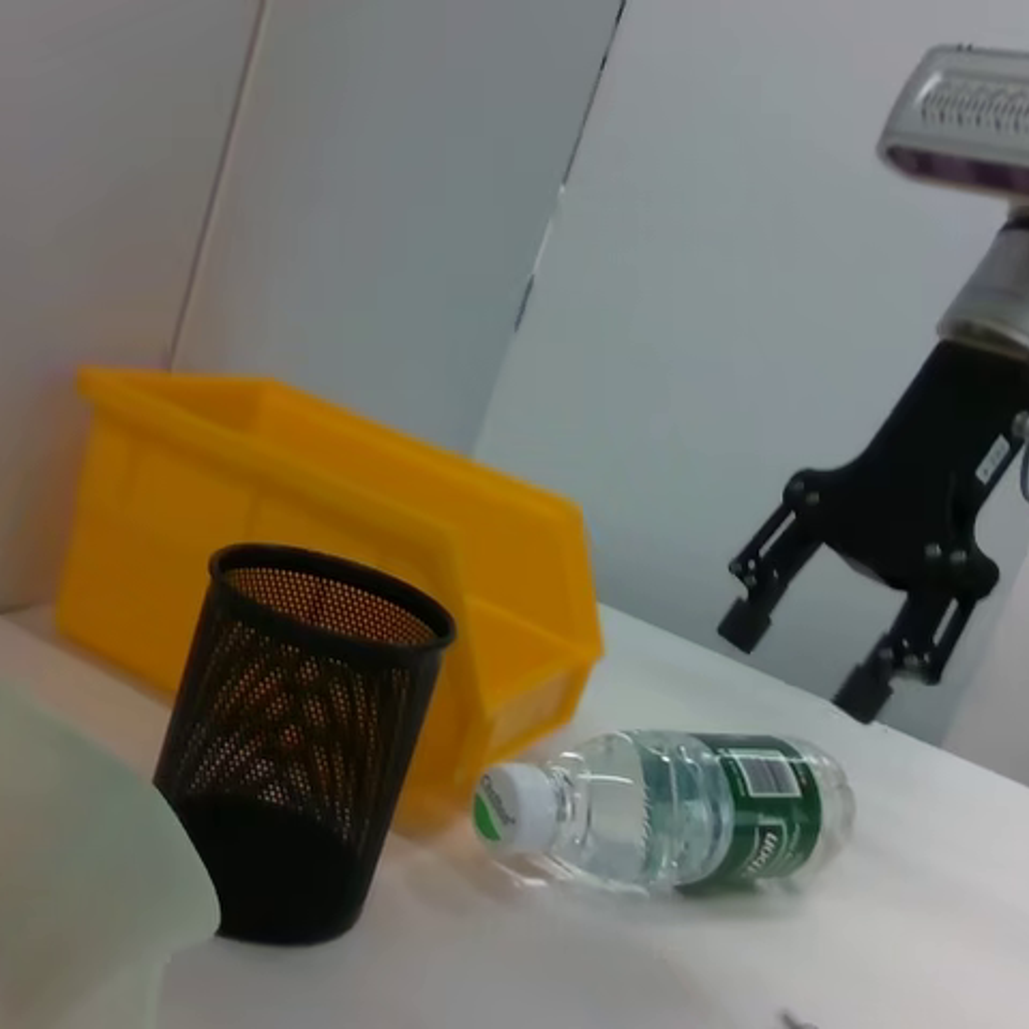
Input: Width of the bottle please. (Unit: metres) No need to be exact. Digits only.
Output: 0.06
